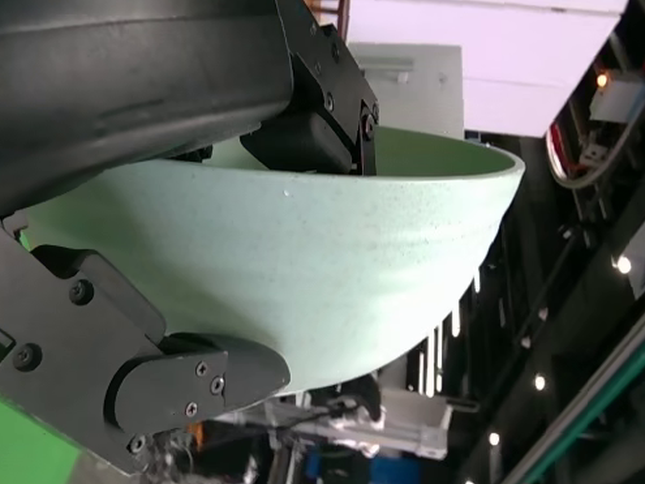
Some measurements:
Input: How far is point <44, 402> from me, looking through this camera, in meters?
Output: 0.09 m
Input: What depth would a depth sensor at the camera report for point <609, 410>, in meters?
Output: 4.26 m
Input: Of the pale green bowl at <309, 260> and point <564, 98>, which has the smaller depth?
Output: the pale green bowl at <309, 260>
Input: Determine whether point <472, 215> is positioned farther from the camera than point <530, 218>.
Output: no
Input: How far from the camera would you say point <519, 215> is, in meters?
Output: 6.08 m
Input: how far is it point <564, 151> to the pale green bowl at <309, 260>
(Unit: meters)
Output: 6.30 m
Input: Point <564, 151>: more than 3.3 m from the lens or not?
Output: yes
